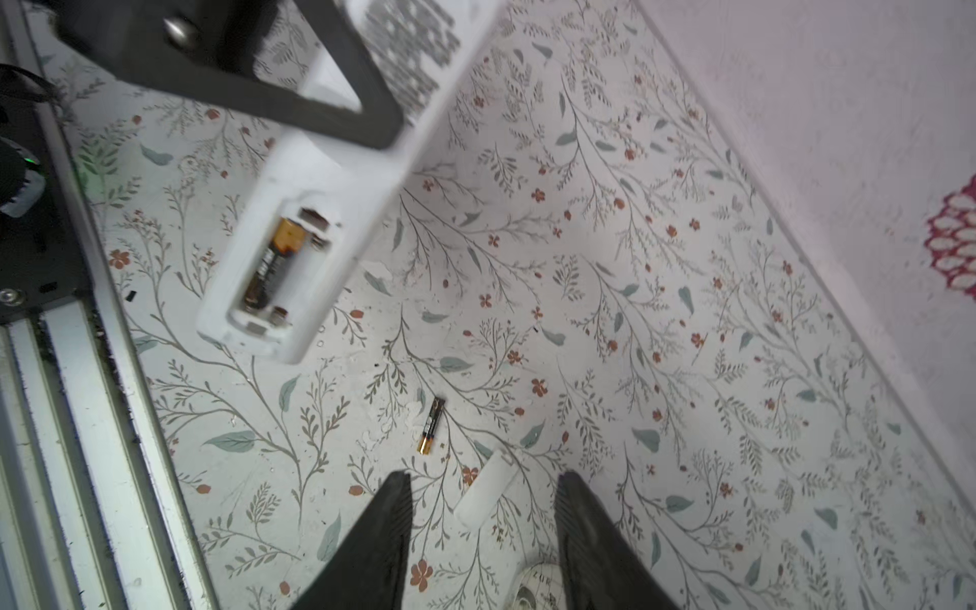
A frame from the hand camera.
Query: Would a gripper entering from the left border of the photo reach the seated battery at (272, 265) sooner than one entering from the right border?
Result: yes
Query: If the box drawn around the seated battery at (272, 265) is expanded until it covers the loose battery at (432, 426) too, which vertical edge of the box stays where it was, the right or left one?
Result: left
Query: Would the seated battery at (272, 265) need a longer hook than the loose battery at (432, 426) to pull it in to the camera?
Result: no
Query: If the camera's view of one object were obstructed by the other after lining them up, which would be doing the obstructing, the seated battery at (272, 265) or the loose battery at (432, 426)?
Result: the seated battery
